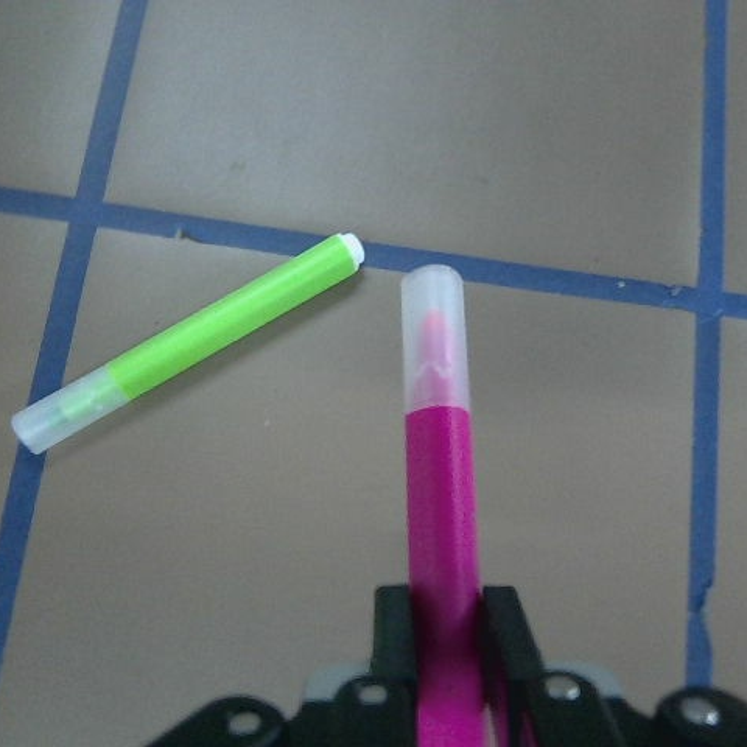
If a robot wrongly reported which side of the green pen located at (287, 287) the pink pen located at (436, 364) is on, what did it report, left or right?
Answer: Left
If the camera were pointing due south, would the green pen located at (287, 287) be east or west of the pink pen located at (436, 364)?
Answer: East
